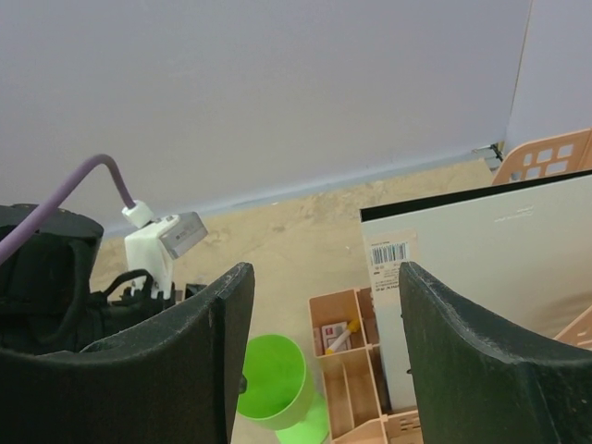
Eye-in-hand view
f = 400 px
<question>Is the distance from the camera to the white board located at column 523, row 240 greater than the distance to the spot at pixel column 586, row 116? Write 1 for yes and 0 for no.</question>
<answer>0</answer>
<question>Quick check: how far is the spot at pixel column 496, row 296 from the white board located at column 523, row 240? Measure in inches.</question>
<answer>Close to 2.4 in.</answer>
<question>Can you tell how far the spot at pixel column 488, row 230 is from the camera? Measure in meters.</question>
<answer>It's about 0.305 m away.</answer>
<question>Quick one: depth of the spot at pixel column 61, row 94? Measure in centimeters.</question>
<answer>The camera is 62.9 cm from the spot at pixel column 61, row 94.</answer>
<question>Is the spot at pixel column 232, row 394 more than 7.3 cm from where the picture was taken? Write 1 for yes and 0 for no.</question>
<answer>1</answer>
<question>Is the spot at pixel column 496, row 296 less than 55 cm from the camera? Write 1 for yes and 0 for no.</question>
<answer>1</answer>
